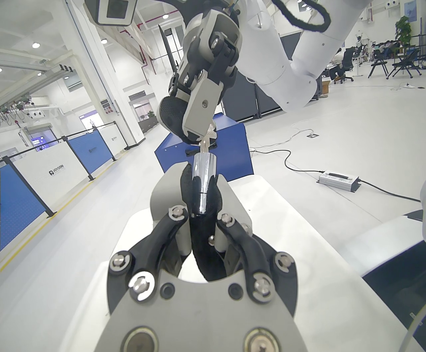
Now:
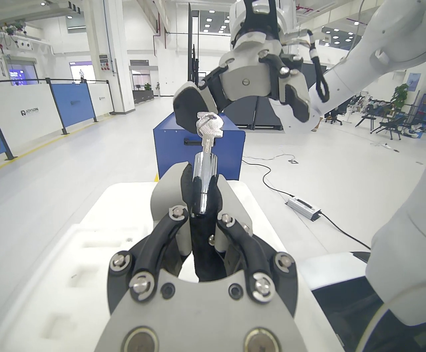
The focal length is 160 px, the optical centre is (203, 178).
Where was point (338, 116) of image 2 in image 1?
[346, 73]
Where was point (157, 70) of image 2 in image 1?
[154, 96]
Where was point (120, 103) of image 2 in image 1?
[130, 137]
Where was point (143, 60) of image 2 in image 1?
[140, 92]
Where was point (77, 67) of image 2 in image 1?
[86, 118]
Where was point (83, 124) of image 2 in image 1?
[105, 166]
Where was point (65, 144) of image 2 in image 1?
[94, 188]
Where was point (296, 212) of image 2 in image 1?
[332, 188]
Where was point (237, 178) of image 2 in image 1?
[252, 173]
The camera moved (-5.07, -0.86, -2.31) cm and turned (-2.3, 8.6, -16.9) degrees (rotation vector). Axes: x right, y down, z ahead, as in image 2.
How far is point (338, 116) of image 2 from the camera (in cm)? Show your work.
Same point in image 1: (346, 73)
Lens distortion: too large to triangulate
Depth by eye ≈ 524.1 cm
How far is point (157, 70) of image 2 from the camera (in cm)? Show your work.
Same point in image 1: (154, 96)
Lens distortion: small
Corrected for the turn = (154, 96) rotated by (2.3, -8.6, 16.9) degrees = (155, 68)
Shift in x = 155 - 157 = -2 px, too small to triangulate
Depth by eye ≈ 648.3 cm
